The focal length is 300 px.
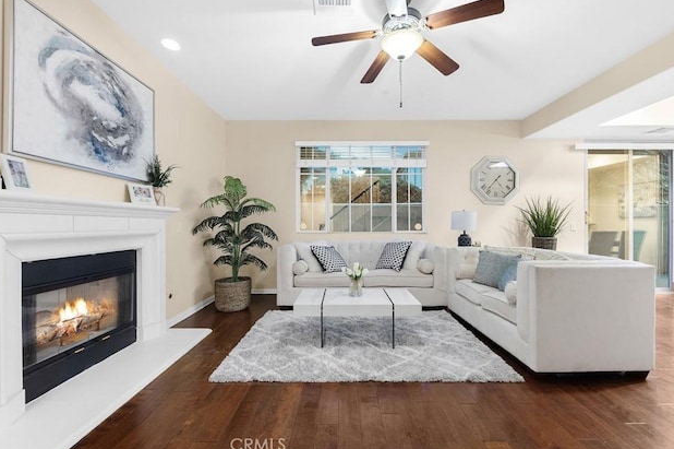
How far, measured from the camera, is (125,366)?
229cm

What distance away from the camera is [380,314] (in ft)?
8.41

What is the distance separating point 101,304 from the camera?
2.44m

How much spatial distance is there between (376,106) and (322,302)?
9.88ft

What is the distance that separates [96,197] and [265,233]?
2.11 meters

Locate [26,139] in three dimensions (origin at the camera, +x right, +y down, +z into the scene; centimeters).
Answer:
(-187, -51, 180)

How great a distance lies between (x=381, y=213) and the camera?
5.10 m

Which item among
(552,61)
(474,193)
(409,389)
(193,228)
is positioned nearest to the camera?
(409,389)

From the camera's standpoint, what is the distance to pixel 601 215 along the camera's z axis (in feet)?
16.4

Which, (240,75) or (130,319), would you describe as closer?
(130,319)

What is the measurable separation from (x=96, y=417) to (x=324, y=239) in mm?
3584

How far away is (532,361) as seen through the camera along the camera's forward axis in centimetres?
217

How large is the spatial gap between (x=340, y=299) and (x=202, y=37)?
8.76 feet

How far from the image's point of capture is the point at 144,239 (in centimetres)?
278

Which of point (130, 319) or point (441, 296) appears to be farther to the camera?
point (441, 296)

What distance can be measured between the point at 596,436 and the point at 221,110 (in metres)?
5.08

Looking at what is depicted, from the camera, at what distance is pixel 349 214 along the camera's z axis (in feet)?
16.8

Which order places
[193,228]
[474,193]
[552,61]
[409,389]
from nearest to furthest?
1. [409,389]
2. [552,61]
3. [193,228]
4. [474,193]

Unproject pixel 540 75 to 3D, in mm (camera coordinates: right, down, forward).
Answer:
(2305, -1681, 3433)

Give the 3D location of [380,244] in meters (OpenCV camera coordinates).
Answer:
(0.65, 0.30, 4.57)

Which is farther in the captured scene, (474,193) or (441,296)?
(474,193)

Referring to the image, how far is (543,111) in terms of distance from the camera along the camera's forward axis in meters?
4.40

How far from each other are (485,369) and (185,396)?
212cm
